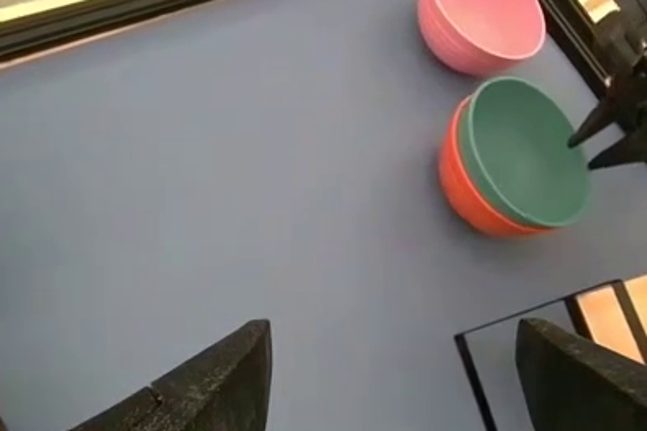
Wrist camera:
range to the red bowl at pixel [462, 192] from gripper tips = 40.7 cm
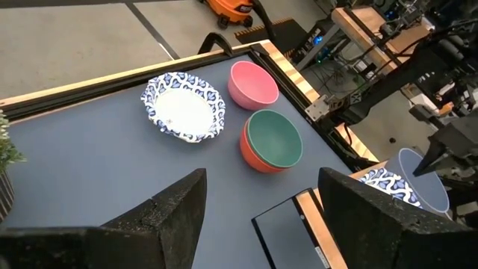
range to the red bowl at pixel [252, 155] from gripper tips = 43.0 cm
